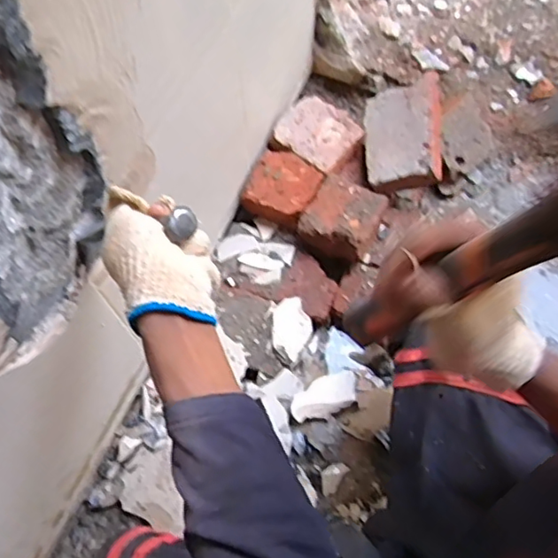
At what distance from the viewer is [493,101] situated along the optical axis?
3.367 feet

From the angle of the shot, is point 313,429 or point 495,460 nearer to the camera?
point 495,460

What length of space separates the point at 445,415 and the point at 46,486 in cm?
44.4

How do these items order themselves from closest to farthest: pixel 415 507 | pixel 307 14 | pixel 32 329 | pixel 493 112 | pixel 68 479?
pixel 32 329 → pixel 415 507 → pixel 68 479 → pixel 307 14 → pixel 493 112

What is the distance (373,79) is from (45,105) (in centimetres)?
70.8

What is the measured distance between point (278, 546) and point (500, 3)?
1.112 metres

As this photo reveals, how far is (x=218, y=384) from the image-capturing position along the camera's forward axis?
0.399 m

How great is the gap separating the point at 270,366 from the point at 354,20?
0.615 metres

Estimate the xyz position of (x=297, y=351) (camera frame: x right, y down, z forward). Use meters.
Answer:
(0.026, 0.104, 0.827)

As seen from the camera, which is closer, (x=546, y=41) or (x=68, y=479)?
(x=68, y=479)

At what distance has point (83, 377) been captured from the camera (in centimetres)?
68.3

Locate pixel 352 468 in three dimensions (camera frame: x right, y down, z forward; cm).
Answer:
(10.2, 26.4, 80.0)

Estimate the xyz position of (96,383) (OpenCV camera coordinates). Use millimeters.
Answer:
(-227, 129, 712)

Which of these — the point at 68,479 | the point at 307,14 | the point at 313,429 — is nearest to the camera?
the point at 68,479

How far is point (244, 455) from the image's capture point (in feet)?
1.219

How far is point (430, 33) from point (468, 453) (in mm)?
800

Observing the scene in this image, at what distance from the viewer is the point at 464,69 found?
41.31 inches

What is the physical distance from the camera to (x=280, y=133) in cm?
90.8

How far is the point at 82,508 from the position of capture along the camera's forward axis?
76.6 cm

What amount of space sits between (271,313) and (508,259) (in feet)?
1.877

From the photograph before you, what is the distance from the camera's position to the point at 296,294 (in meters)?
0.870

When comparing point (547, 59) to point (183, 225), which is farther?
point (547, 59)

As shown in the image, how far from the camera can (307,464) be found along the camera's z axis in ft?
2.614
